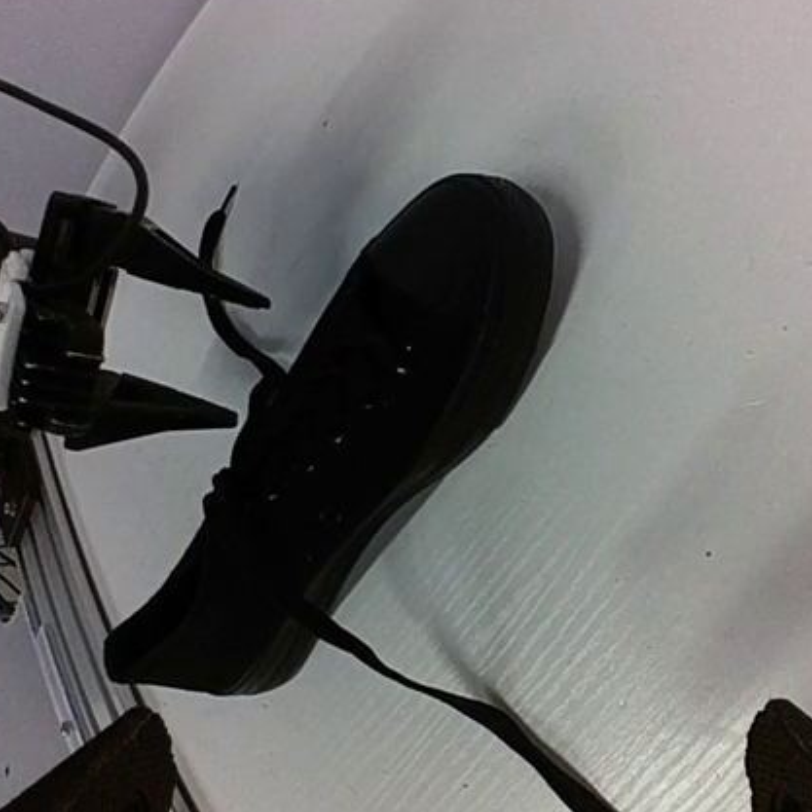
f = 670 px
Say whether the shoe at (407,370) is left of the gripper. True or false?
True.
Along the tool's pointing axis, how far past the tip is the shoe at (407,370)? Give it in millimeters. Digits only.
142
